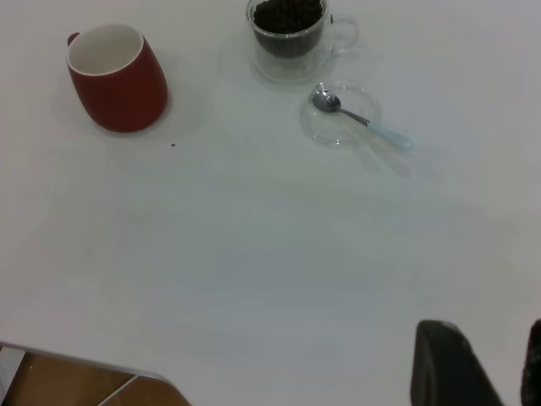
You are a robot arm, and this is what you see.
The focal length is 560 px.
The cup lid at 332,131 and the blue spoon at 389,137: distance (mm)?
Approx. 58 mm
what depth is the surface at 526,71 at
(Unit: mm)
Approx. 604 mm
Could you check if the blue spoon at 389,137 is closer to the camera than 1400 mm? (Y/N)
Y
